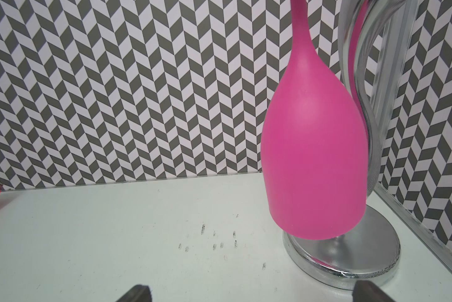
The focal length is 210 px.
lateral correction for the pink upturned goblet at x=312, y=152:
right
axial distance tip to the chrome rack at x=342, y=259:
11.8 centimeters
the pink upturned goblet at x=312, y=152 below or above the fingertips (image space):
above
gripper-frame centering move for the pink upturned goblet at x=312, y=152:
right: 4.6 centimeters; up: 3.8 centimeters
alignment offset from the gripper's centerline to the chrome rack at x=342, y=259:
right: 12.3 centimeters; down: 11.2 centimeters
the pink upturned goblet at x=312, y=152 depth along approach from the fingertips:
6.1 centimeters
